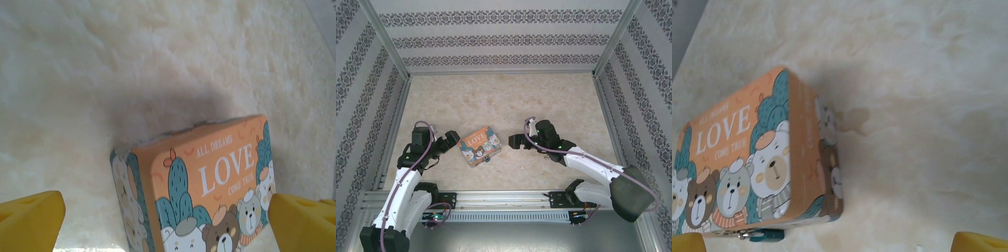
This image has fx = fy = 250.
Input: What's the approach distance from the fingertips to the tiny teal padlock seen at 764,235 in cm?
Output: 11.0
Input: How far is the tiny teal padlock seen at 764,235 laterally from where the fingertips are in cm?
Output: 5.9 to the left
